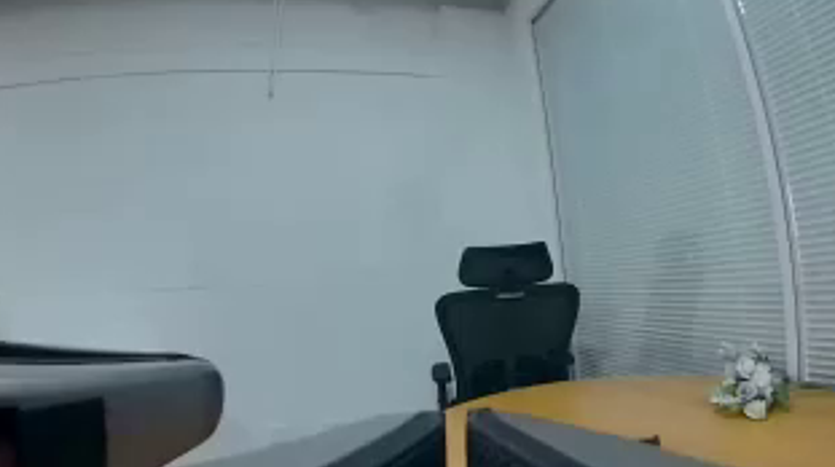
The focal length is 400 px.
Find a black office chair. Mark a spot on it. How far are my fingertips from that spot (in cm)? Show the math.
Where the fingertips would meet: at (430, 406), depth ≈ 10.7 cm
Black office chair: at (511, 315), depth ≈ 137.7 cm
Forward = object depth - fingertip depth = 137.7 - 10.7 = 127.0 cm
Right of the fingertips ≈ 20.0 cm
Down from the fingertips ≈ 29.3 cm
Total distance = √(forward² + right² + down²) = √(127.0² + 20.0² + 29.3²) = 131.9 cm
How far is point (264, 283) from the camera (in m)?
1.694
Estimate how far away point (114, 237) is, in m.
1.527
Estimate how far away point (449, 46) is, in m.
2.164
